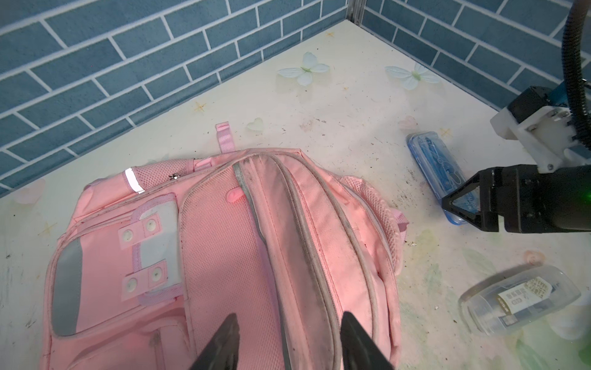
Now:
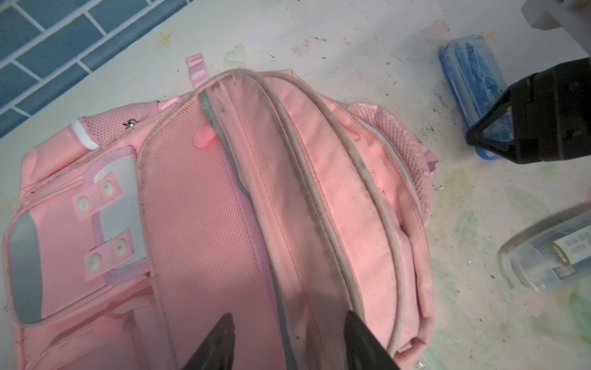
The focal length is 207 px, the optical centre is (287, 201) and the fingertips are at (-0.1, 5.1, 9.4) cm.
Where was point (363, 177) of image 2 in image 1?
[348, 234]
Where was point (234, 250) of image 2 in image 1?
[250, 282]
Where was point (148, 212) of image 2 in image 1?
[186, 248]
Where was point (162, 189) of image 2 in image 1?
[198, 230]
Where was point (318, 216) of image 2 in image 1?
[310, 260]
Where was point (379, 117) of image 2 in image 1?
[363, 188]
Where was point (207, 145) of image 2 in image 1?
[236, 201]
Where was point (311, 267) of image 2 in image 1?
[305, 297]
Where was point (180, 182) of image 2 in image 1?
[215, 226]
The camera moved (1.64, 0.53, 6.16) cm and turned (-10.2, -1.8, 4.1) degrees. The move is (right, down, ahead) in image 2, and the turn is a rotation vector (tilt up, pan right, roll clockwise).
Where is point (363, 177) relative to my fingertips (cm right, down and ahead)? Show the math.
Match in image 1: (348, 234)
Lens distortion: small, but non-square pixels can throw off triangulation
Depth ≈ 13.6 cm
Right of the camera = (x - centre x) × depth / focal length = (363 - 287) × 13.6 / 207 = 5.0 cm
Down from the camera = (y - centre y) × depth / focal length = (177 - 201) × 13.6 / 207 = -1.6 cm
From the fingertips = (right, down, depth) - fingertips = (5.0, -1.6, 13.6) - (-0.1, 5.1, 9.4) = (5.1, -6.7, 4.2) cm
Is that point where the fingertips would close? no
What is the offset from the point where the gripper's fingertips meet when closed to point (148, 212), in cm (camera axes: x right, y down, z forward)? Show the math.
Match in image 1: (186, 248)
Lens distortion: small
Corrected for the turn = (186, 248) rotated by (10.2, 1.8, -4.1) degrees = (199, 217)
Shift in x = 199 - 148 = 51 px
Pixels from centre = 199 - 287 = -88 px
Depth = (focal length × move right - pixels from centre × move ahead) / shift = (207 × 1.64 - (-88) × 6.16) / 51 = (339.48 - (-542.08)) / 51 = 881.56 / 51 = 17.3 cm
Right of the camera = (x - centre x) × depth / focal length = (148 - 287) × 17.3 / 207 = -11.6 cm
Down from the camera = (y - centre y) × depth / focal length = (212 - 201) × 17.3 / 207 = 0.9 cm
From the fingertips = (right, down, depth) - fingertips = (-11.6, 0.9, 17.3) - (-0.1, 5.1, 9.4) = (-11.5, -4.2, 7.9) cm
Is that point where the fingertips would close? no
